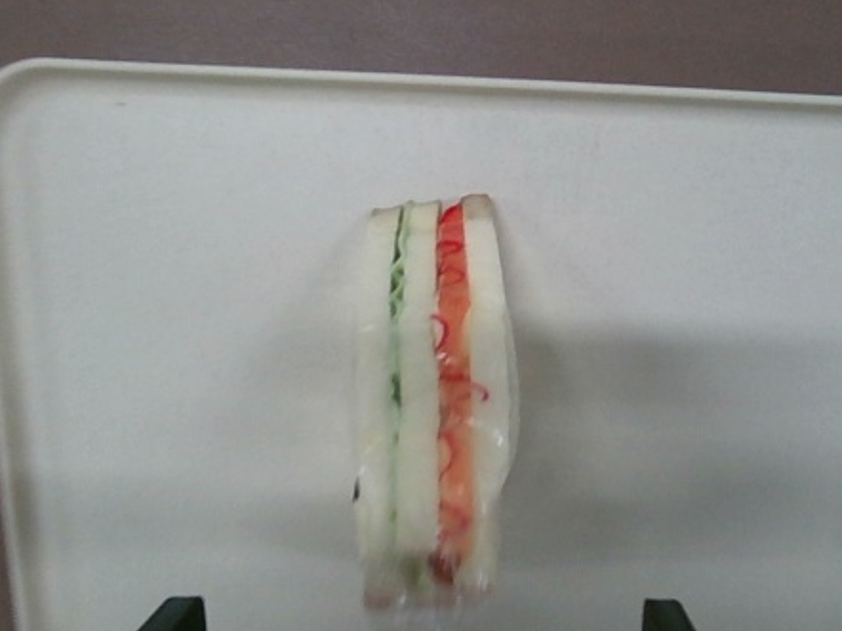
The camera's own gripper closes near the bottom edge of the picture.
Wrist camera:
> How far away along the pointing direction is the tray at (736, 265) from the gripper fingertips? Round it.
14 cm
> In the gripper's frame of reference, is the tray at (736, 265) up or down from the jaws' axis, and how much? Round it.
up 7 cm
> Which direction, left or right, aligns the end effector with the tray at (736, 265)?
right
